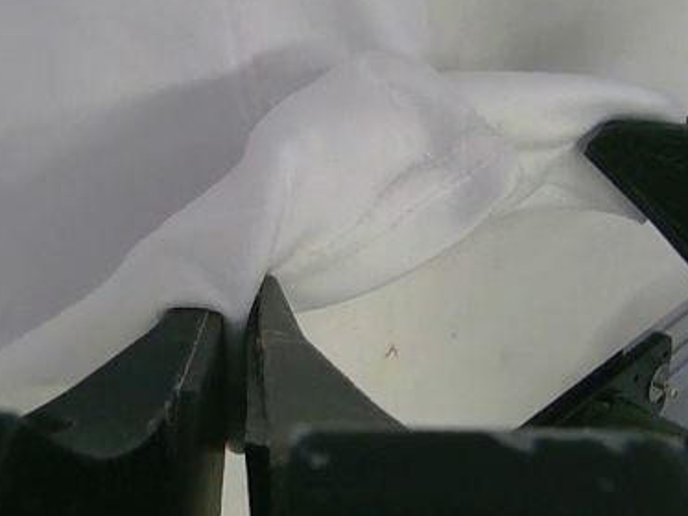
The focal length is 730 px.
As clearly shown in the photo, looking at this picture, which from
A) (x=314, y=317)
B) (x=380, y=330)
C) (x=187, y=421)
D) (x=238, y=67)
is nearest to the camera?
(x=187, y=421)

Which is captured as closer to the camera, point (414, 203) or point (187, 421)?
point (187, 421)

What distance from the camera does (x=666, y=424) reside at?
497 mm

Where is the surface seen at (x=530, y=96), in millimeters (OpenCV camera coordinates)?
(56, -49, 225)

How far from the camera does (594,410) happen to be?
1.645 ft

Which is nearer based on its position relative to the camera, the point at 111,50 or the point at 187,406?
the point at 187,406

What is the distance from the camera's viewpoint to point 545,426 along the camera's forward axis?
0.48 meters

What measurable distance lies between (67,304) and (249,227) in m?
0.11

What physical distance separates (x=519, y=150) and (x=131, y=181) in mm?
125

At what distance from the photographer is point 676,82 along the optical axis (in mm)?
468

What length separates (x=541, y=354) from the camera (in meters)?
0.46

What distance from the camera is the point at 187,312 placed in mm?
117

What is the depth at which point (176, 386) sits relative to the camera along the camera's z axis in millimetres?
86

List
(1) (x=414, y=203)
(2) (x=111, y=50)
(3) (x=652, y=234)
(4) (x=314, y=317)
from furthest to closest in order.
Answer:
1. (3) (x=652, y=234)
2. (4) (x=314, y=317)
3. (2) (x=111, y=50)
4. (1) (x=414, y=203)

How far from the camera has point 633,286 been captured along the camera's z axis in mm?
515

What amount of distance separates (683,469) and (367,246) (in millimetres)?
153

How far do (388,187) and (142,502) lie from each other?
0.468 feet

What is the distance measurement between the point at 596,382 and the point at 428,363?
0.19m

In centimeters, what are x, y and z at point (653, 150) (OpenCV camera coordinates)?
(8.8, -3.1, 21.6)

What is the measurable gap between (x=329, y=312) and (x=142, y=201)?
0.11 metres

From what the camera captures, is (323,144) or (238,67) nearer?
(323,144)

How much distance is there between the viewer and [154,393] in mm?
84

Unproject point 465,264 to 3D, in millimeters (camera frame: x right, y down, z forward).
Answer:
(61, 3, 377)
